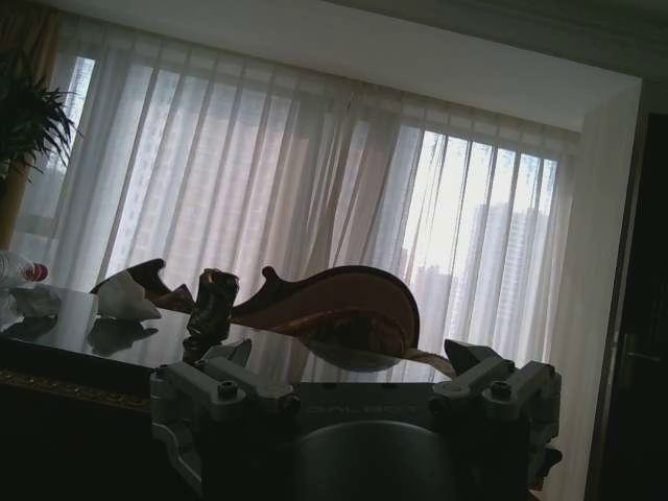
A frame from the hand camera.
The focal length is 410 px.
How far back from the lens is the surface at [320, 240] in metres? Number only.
2.67

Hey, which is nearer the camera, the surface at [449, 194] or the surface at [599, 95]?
surface at [599, 95]

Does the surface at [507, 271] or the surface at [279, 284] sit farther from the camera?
surface at [507, 271]

